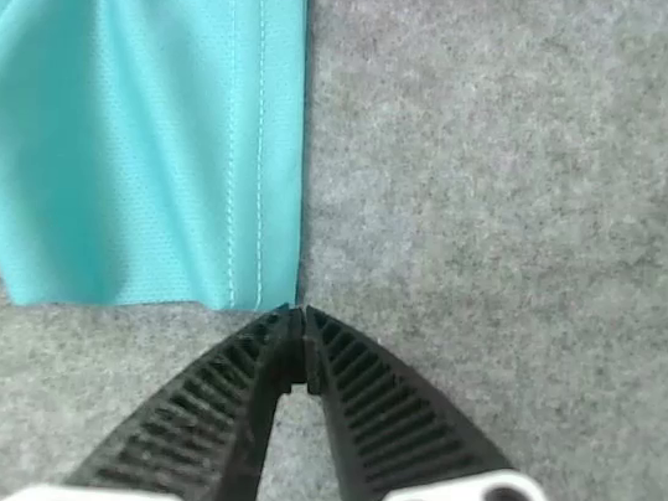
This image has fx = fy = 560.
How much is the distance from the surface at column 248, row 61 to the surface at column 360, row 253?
approximately 6.5 centimeters
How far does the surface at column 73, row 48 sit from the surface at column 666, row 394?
approximately 20.1 centimeters
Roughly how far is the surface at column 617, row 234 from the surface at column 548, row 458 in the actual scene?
approximately 7.1 centimeters
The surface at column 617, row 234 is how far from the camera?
approximately 17.1 centimeters
